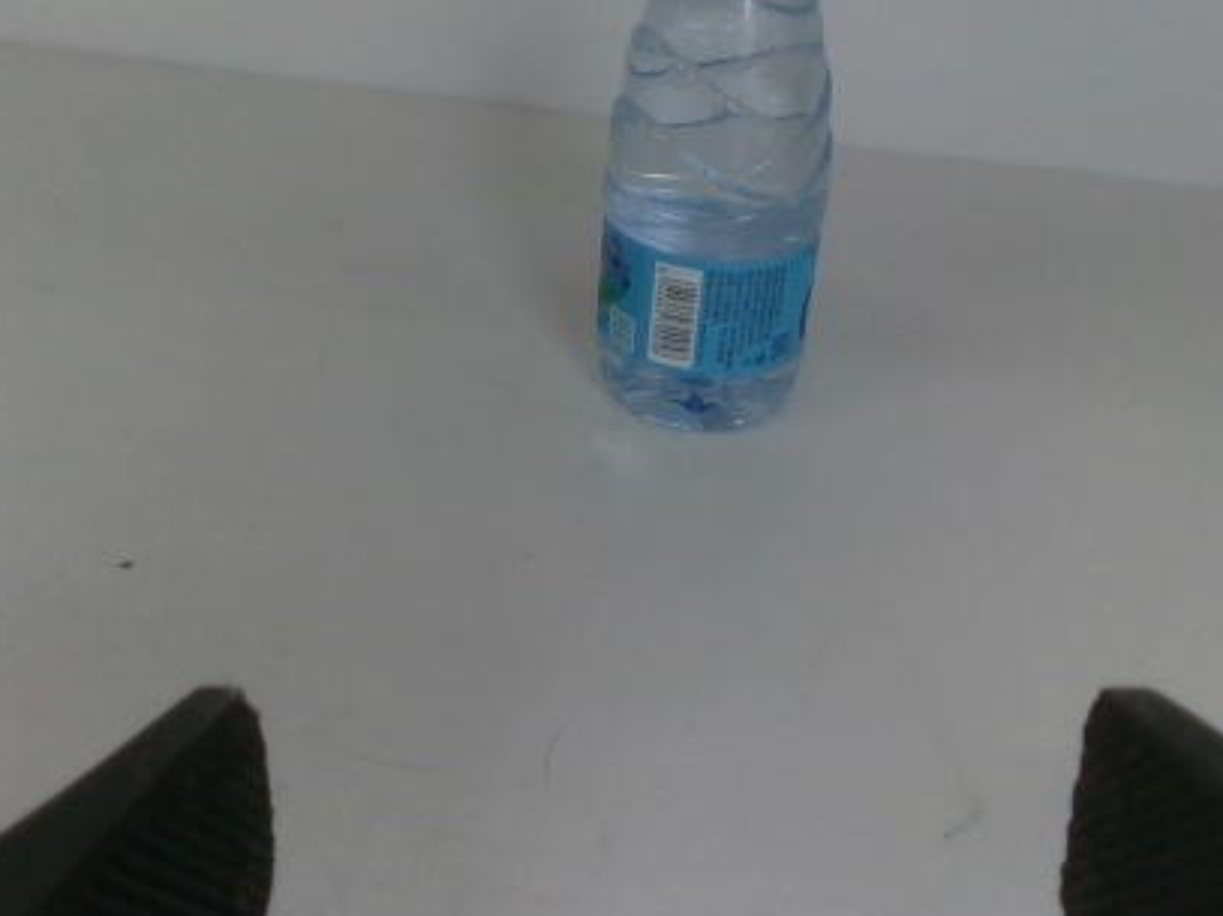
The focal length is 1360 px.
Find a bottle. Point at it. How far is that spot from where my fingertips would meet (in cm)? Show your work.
Where the fingertips would meet: at (681, 779), depth ≈ 11.9 cm
Bottle: at (722, 142), depth ≈ 37.5 cm
Ahead = object depth − fingertip depth = 37.5 − 11.9 = 25.6 cm
Right of the fingertips ≈ 2.6 cm
Down from the fingertips ≈ -10.7 cm
Distance = √(ahead² + right² + down²) = √(25.6² + 2.6² + (-10.7)²) = 27.9 cm
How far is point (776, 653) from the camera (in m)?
0.348
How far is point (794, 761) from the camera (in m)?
0.318
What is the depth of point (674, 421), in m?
0.425
